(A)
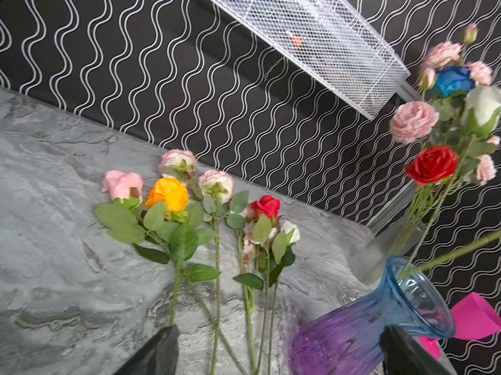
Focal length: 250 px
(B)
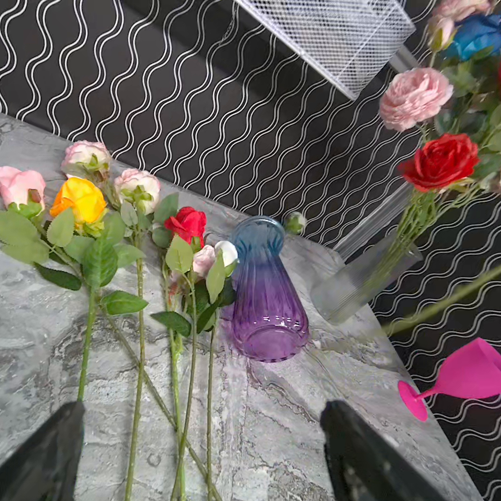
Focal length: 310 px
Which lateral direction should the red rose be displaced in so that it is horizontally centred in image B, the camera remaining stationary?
left

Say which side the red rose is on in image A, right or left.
right

